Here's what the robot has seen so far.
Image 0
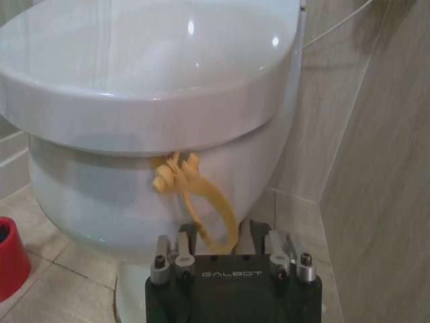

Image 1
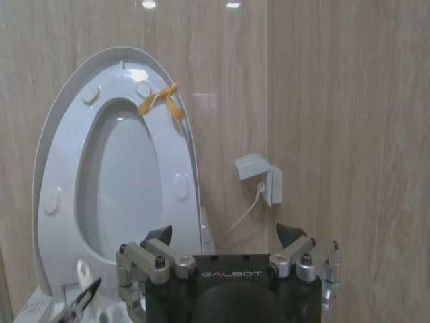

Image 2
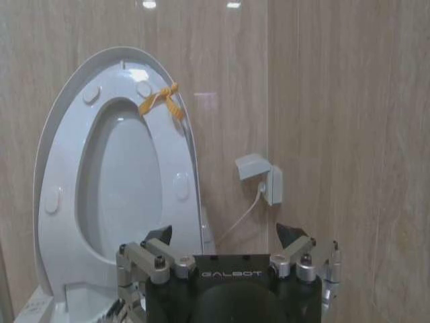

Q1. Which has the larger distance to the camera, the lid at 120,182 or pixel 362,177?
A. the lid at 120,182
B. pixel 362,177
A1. A

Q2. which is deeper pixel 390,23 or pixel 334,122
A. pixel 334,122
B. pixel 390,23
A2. A

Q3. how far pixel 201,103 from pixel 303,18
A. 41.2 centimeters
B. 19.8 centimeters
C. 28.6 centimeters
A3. A

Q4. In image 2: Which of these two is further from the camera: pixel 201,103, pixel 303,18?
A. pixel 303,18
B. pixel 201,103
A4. B

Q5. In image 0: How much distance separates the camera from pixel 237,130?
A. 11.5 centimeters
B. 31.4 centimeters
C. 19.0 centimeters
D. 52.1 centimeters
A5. C

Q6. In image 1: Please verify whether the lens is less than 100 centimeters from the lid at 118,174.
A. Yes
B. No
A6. A

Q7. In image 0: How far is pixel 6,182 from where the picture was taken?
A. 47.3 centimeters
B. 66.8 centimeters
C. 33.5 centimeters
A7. B

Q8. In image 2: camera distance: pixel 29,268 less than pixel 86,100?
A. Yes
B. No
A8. B

